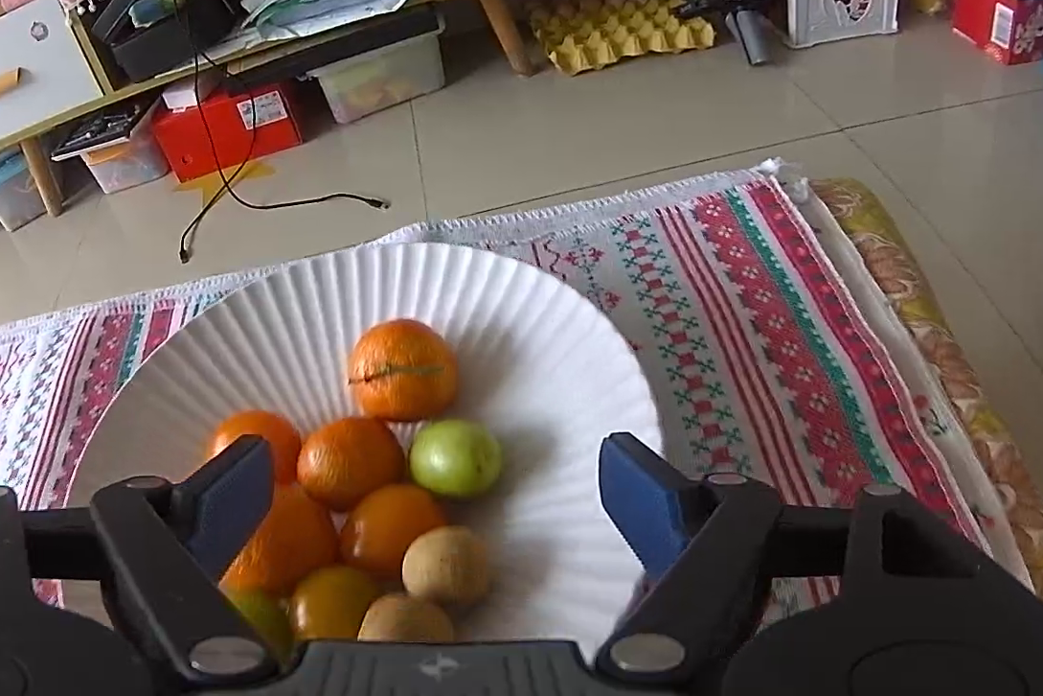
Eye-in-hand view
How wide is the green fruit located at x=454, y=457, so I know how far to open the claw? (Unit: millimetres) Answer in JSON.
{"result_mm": 30}
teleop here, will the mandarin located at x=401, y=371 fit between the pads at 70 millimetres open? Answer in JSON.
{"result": true}
